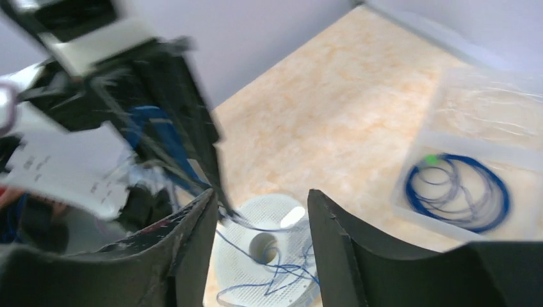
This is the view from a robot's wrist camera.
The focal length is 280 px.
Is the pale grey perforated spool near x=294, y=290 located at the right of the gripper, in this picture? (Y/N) Y
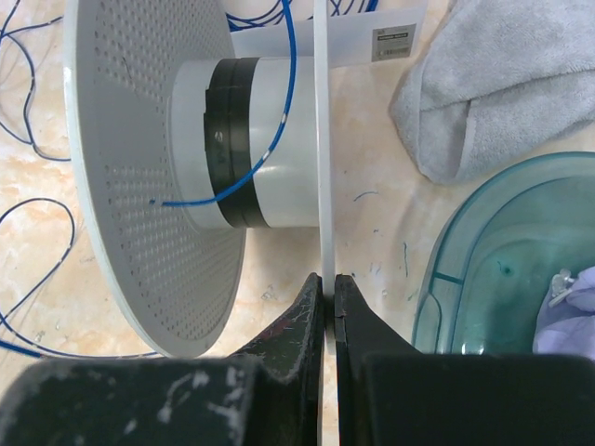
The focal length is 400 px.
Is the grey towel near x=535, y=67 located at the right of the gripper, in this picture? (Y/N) Y
